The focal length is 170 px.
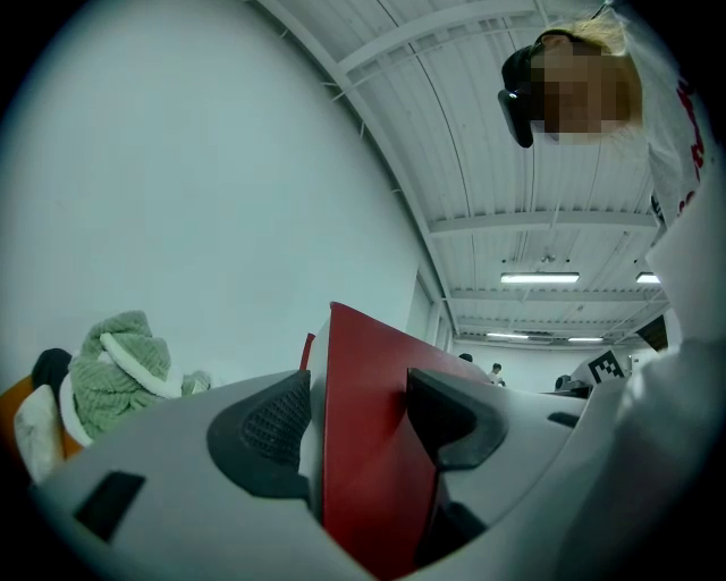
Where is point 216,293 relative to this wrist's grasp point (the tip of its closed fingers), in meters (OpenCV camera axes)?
(-0.556, -0.035, 0.425)

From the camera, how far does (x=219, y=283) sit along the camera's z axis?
546 mm

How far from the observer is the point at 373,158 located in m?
1.418

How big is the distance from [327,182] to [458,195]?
1.534 meters

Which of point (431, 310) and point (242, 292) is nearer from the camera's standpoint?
point (242, 292)

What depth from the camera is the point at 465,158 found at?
1271mm

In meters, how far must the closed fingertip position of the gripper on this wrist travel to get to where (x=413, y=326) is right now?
2.789

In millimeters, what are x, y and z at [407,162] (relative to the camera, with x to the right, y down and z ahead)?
(481, -1302, 1514)

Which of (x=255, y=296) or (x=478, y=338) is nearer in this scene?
(x=255, y=296)

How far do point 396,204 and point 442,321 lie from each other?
3558 mm

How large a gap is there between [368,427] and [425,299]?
3.431m

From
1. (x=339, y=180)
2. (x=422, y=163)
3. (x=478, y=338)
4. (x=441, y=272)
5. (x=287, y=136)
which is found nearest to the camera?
(x=287, y=136)

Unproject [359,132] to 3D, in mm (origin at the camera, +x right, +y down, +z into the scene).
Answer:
(-20, -1414, 1234)

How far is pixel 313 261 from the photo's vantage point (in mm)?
923

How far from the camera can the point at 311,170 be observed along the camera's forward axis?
2.888ft

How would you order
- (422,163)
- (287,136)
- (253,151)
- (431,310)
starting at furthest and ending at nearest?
(431,310), (422,163), (287,136), (253,151)

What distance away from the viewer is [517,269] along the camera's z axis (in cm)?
224.8

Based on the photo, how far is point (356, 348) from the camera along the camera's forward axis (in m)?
0.108

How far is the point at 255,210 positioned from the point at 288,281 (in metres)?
0.365

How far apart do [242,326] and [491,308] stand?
186.77 inches

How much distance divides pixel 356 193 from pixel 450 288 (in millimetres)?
3116

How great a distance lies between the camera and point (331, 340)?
0.103 m

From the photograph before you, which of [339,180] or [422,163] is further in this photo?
[422,163]

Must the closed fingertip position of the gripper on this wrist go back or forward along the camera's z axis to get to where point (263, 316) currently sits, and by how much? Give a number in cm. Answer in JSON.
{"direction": "forward", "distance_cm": 58.3}

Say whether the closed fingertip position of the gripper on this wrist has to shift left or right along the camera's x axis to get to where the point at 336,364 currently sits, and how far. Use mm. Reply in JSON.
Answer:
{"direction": "left", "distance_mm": 23}

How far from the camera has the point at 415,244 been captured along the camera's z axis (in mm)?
2249

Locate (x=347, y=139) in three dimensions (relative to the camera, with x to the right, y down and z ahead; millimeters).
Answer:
(-109, -1204, 1122)
